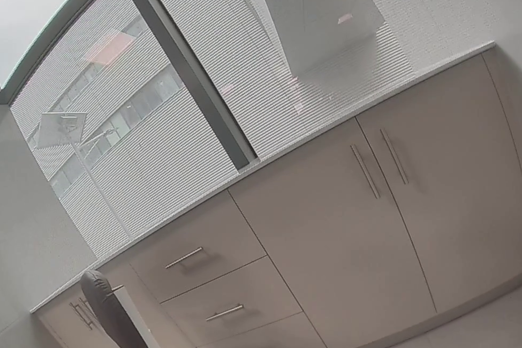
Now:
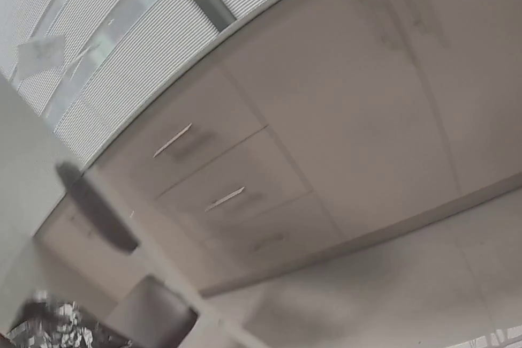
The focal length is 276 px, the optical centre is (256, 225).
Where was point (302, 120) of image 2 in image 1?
[298, 252]
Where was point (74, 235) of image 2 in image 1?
[75, 322]
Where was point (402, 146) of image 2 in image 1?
[384, 275]
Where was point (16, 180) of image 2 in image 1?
[24, 254]
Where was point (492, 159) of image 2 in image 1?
[464, 281]
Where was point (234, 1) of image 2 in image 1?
[245, 130]
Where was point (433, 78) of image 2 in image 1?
[411, 219]
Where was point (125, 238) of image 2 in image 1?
out of view
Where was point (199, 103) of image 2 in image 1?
[211, 230]
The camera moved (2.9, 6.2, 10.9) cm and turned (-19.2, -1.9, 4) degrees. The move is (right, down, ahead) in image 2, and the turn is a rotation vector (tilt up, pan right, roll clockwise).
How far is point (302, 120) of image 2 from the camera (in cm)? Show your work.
In image 1: (298, 252)
Lens distortion: too large to triangulate
Estimated depth ≈ 63.3 cm
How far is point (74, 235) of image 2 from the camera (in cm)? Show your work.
In image 1: (75, 322)
Lens distortion: too large to triangulate
Estimated depth ≈ 109.2 cm
